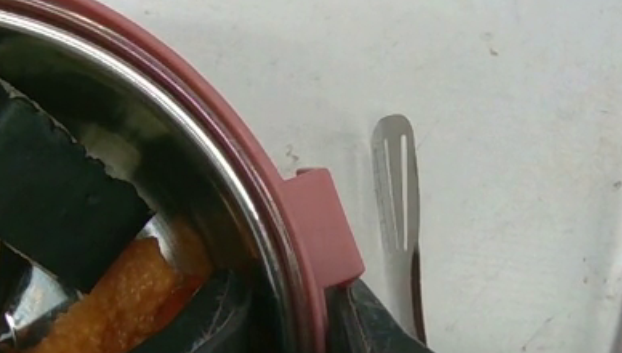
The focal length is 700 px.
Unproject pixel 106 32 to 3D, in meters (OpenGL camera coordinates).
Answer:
(-0.039, 0.027, -0.132)

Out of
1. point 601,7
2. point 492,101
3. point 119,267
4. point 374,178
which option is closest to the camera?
point 119,267

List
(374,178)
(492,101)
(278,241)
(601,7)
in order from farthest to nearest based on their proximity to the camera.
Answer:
(601,7)
(492,101)
(374,178)
(278,241)

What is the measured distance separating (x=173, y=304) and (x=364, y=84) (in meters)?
0.183

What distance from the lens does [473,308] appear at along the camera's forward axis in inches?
11.92

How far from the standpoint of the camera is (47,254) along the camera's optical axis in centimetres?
13.6

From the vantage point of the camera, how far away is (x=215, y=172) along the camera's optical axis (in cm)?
12.9

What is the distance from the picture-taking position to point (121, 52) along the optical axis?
5.20 inches

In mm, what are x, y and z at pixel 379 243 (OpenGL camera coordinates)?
(29, -29, -298)

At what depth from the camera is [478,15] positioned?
0.331 metres

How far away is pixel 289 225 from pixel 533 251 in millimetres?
216

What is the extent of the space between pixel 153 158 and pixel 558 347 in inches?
9.16

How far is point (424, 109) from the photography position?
1.032 ft

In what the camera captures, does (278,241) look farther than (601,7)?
No

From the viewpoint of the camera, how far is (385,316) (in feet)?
0.368

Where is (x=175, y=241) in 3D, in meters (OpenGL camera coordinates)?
(-0.030, -0.014, -0.152)

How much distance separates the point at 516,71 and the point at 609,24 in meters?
0.060

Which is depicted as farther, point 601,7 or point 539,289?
point 601,7

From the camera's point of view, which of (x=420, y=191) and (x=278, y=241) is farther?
(x=420, y=191)

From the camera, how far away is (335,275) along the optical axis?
130 millimetres

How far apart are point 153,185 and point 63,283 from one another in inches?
1.08

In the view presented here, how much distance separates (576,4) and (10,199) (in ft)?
0.977

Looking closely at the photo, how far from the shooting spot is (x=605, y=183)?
1.083ft
